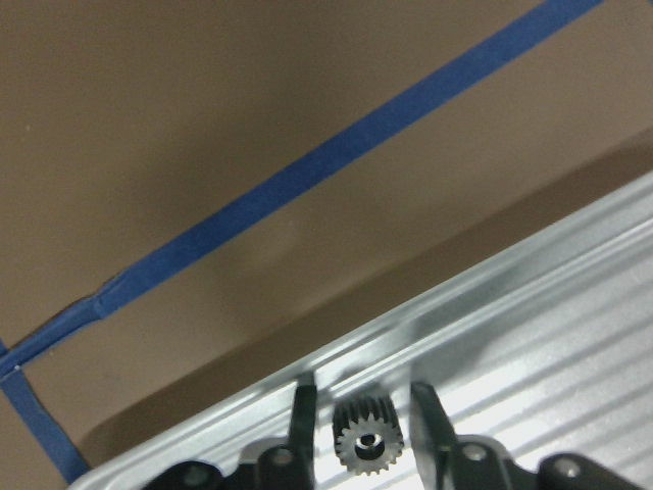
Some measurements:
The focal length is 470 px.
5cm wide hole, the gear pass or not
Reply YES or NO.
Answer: YES
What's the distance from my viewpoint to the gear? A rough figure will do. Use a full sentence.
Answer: The gear sits 15cm from the camera.
